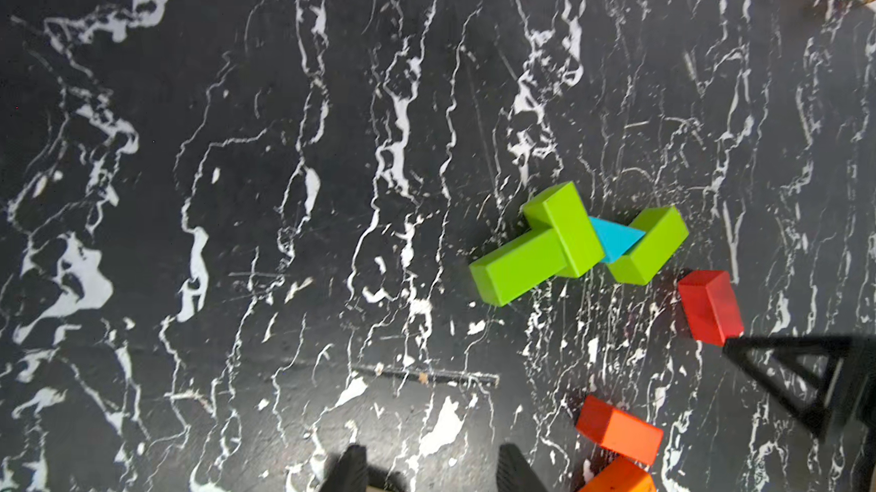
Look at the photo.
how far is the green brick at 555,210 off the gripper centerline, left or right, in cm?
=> Right 8.3 cm.
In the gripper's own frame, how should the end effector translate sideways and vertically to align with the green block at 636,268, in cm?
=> Right 15.5 cm and down 2.8 cm.
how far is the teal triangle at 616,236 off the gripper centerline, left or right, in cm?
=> Right 13.6 cm.
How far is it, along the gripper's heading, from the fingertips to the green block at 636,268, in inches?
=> 6.8 in.
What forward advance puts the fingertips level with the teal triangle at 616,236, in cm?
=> 17.8 cm.
